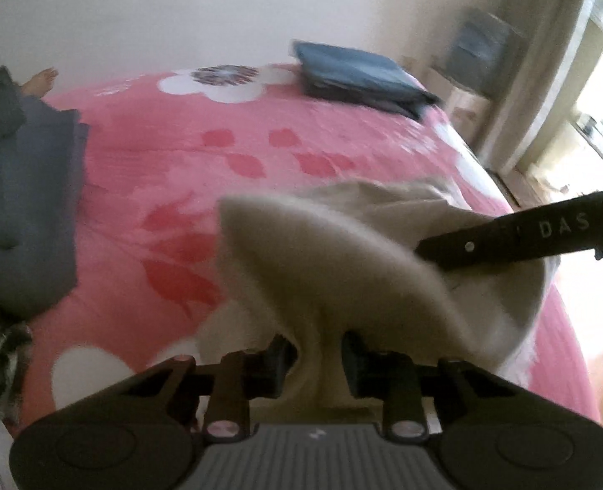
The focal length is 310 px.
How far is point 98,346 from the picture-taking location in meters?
0.213

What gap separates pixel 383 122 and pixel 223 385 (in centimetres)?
48.1

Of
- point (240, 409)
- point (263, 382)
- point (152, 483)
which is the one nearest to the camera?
point (152, 483)

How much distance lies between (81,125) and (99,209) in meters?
0.115

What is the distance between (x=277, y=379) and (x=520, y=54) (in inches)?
61.94

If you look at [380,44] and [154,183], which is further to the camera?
[380,44]

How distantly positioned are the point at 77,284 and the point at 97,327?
0.174 ft

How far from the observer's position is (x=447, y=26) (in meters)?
1.093

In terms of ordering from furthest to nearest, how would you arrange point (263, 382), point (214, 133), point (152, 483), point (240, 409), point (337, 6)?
point (337, 6), point (214, 133), point (263, 382), point (240, 409), point (152, 483)

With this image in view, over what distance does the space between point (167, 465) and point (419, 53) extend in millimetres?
1640

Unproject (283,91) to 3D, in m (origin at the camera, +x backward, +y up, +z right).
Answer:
(-0.501, 0.269, -0.033)

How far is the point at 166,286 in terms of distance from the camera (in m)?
0.258

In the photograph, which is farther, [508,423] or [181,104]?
[181,104]

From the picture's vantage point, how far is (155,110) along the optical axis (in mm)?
428

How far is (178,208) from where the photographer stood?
1.022 ft

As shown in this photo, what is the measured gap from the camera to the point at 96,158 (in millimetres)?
347

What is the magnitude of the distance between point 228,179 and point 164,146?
4.56 inches

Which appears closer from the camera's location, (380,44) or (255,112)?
(255,112)

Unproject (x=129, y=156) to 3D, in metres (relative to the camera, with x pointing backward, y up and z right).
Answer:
(-0.355, 0.119, -0.226)

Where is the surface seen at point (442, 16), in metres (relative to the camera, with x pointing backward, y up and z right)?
(-1.058, 1.080, 0.629)

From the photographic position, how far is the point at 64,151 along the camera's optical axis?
9.77 inches

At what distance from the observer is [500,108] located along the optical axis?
3.724ft

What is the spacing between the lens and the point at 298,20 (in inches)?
43.27
